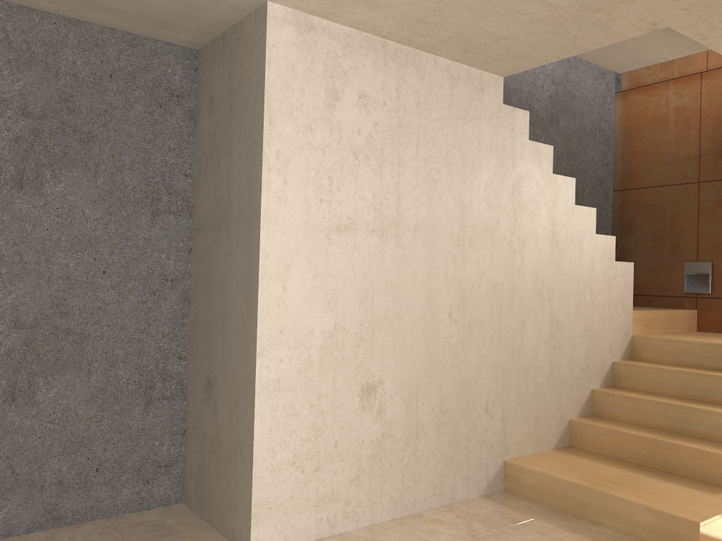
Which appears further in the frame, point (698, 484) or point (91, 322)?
point (698, 484)

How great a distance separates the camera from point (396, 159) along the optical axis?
10.7 feet

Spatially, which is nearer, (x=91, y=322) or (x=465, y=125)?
(x=91, y=322)

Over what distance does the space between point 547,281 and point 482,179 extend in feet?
2.83

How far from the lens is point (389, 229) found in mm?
3250

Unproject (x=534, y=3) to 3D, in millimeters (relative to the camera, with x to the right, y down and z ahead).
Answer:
(768, -1182, 2763)

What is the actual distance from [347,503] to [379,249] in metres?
1.28

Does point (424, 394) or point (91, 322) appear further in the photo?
point (424, 394)

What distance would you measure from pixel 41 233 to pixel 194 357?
3.20 feet

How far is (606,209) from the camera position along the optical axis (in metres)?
5.84

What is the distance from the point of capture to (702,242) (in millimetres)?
5231

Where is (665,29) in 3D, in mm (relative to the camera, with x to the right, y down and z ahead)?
(1817, -1439, 3725)

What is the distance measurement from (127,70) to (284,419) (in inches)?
76.9

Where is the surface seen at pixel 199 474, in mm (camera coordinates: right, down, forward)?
(-839, 1063, 3257)

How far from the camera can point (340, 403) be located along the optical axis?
10.1 feet

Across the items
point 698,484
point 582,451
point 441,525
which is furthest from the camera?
point 582,451

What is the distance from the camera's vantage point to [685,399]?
4.03 m

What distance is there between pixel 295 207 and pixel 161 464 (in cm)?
160

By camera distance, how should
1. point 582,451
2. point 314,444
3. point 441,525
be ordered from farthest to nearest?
point 582,451 > point 441,525 > point 314,444

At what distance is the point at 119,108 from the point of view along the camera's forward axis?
10.5ft

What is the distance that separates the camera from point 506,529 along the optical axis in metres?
3.19

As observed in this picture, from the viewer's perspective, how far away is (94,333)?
314cm

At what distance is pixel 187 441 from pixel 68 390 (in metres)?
0.69
